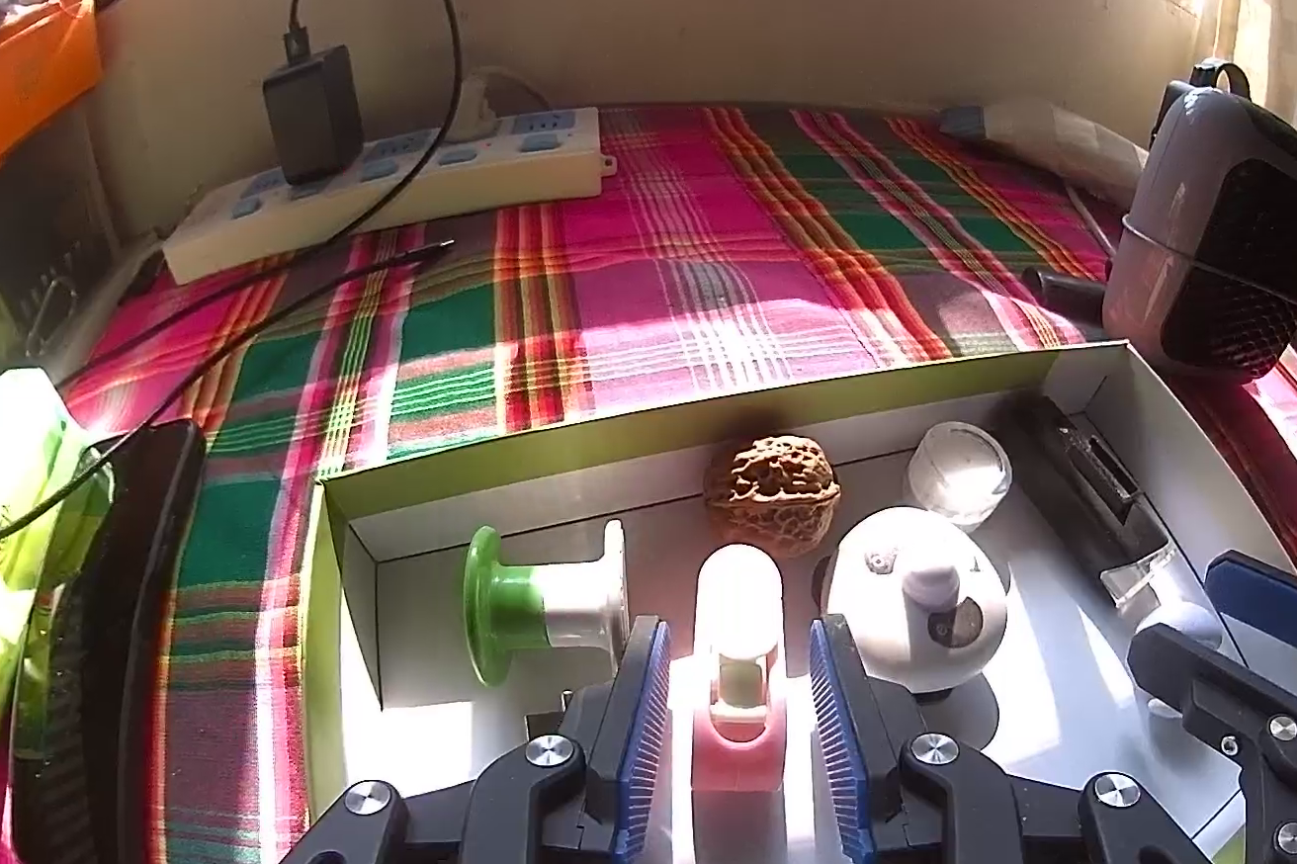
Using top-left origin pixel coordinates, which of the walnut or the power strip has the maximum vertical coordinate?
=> The walnut.
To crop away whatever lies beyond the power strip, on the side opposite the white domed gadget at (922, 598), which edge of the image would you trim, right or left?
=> Left.
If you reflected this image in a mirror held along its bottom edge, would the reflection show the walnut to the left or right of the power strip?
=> Right.
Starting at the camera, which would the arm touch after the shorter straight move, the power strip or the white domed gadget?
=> The white domed gadget.
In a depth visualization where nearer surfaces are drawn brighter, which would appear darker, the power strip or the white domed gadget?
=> The power strip.
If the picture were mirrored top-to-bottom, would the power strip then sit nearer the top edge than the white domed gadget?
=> No.
